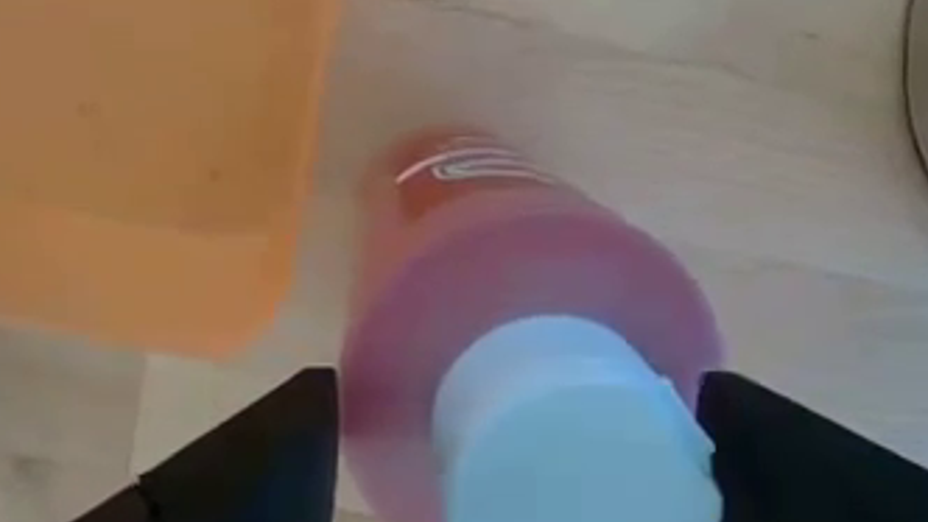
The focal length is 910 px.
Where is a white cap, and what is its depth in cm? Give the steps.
Location: (580, 498)
Edge pixels: (442, 494), (708, 456)
Size in the image = √((708 − 442)² + (494 − 456)²) = 269 px
True size ≈ 2.6 cm
Depth = focal length × true size / size in the image = 910 × 2.6 / 269 = 8.8 cm
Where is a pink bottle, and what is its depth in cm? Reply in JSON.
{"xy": [524, 294], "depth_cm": 10.6}
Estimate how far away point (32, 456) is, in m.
0.25
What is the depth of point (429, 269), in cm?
10.9
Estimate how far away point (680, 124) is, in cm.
24.3
